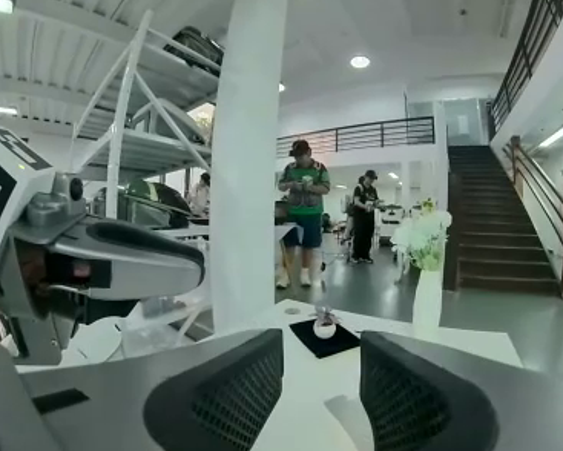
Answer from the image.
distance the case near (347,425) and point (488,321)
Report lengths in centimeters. 186.9 centimetres.
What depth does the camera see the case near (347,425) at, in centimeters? 31.5 centimetres.
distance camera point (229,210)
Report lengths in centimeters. 106.5 centimetres.
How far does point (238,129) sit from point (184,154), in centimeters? 40.5 centimetres.
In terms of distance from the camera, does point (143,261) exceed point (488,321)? No.
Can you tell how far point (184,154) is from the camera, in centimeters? 126.4 centimetres.
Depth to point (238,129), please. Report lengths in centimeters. 105.2 centimetres.
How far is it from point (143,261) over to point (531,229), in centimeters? 383.1 centimetres.
